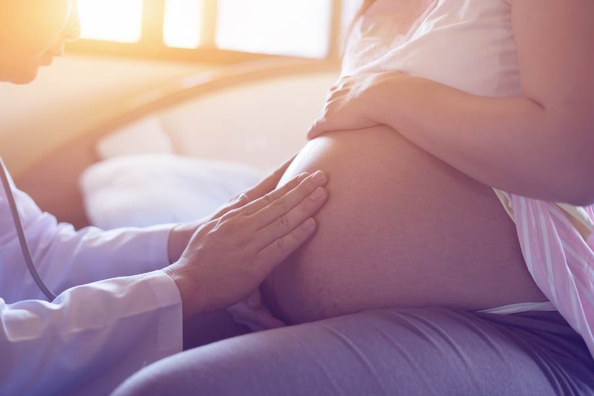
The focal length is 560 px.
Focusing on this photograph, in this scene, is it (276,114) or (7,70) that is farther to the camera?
(276,114)

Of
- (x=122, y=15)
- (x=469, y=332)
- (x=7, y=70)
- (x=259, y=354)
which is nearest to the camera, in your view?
(x=259, y=354)

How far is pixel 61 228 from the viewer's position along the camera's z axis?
110 centimetres

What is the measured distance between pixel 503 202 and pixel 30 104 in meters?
1.78

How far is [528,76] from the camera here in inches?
24.4

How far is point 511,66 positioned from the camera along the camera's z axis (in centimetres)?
69

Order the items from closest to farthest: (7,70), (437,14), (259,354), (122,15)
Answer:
(259,354) → (437,14) → (7,70) → (122,15)

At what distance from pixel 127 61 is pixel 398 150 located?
1.70m

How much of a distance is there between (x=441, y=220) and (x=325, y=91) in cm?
179

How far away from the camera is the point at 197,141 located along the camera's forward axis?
2.19 m

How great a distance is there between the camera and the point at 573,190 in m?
0.62

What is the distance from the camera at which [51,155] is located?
1912mm

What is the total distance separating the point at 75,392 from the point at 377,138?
1.67 feet

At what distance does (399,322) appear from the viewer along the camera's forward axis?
65cm

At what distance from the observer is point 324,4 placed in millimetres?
2615

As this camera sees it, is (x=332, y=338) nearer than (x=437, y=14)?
Yes

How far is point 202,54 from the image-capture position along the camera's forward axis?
2340 millimetres

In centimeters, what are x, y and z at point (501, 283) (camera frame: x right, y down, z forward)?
(26, 11, 70)

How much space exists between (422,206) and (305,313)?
0.21 m

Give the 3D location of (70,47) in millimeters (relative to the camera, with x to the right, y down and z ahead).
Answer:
(-818, -543, 2025)

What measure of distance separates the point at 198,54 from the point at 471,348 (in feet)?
6.42

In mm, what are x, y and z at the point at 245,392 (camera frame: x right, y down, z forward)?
(-48, 179, 515)
